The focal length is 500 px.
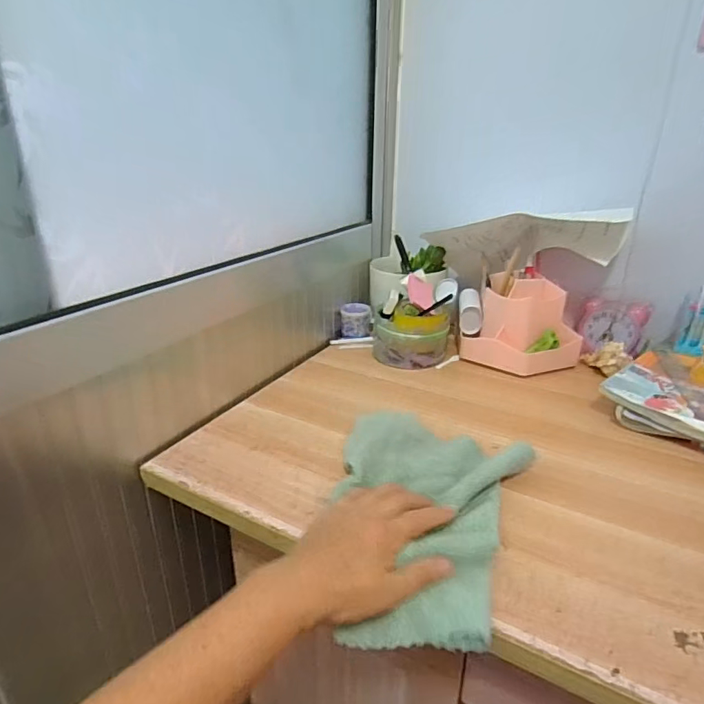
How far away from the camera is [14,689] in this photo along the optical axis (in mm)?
464

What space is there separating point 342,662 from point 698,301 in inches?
26.63

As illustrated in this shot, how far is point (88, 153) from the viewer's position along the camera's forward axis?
17.16 inches

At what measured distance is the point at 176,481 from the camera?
509 mm

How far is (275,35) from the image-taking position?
60.3cm

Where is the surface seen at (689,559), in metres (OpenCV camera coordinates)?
(0.283, 0.174, 0.417)

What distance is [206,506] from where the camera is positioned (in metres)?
0.490

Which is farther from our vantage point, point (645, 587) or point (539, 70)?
point (539, 70)

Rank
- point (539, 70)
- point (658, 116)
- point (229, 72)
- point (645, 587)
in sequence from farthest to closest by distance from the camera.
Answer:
1. point (539, 70)
2. point (658, 116)
3. point (229, 72)
4. point (645, 587)

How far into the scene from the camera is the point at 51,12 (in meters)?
0.381

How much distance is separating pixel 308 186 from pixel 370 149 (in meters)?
0.179

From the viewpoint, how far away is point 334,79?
719 millimetres

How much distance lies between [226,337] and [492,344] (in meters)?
0.375

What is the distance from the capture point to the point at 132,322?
56.9 cm

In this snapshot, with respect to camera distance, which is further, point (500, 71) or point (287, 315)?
point (500, 71)

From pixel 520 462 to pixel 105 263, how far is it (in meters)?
0.451

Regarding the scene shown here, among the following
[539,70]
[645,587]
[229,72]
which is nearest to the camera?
[645,587]

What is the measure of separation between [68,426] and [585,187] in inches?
32.53

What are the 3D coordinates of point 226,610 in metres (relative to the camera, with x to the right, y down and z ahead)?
(-0.085, 0.175, 0.336)

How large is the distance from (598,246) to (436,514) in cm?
52.2

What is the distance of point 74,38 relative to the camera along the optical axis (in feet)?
1.319

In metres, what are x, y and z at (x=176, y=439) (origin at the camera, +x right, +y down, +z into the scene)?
(-0.204, 0.101, 0.577)

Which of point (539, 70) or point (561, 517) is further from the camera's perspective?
point (539, 70)
